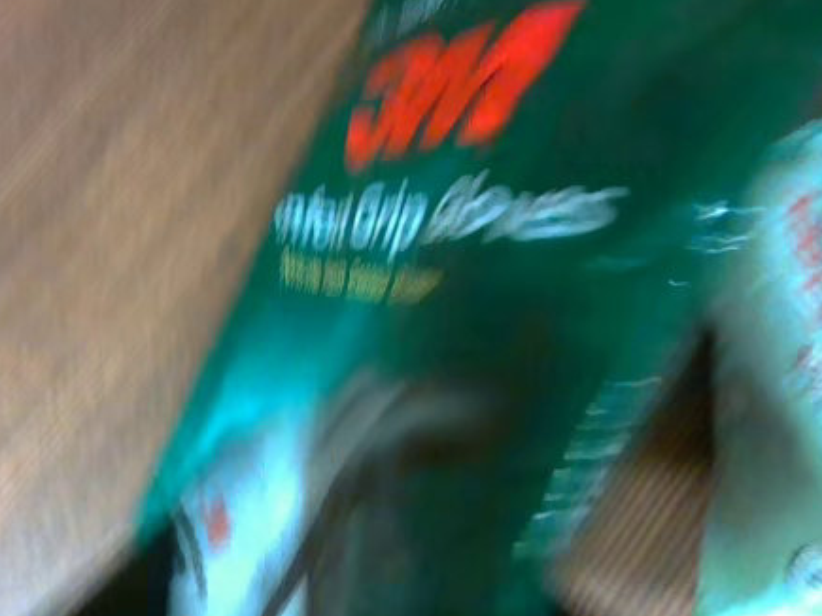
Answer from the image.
Q1. Is the gap between the fingertips and the green packet near (817, 548) smaller than 200 mm? True or false?
A1. True.

